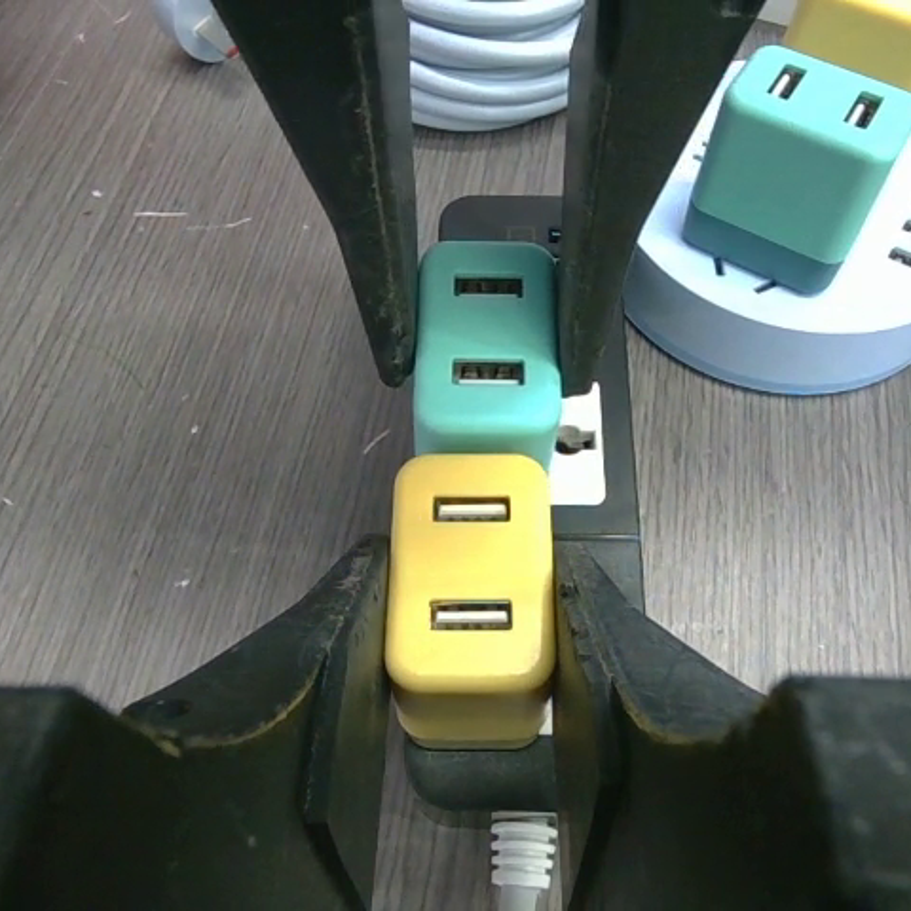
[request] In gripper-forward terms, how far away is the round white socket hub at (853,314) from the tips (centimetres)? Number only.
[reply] 8.1
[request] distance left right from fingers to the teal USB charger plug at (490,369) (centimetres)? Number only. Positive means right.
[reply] 0.4
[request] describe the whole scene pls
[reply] Dark gripper fingers close in on a yellow USB charger and a teal one, lined up over a black power strip on a wood-grain surface. To the right, a round white socket hub holds another teal charger, with a yellow one partly in view behind it. A coil of pale cable sits at the back.
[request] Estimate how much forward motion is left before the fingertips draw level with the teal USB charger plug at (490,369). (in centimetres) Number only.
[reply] 2.2
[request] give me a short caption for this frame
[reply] Grippers holding USB charger plugs
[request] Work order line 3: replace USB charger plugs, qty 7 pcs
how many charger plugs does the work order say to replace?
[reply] The work order says to replace 7 pcs.
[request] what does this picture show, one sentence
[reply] Dark gripper fingers are around a yellow and a teal USB charger above a black power strip on a wood-grain tabletop.
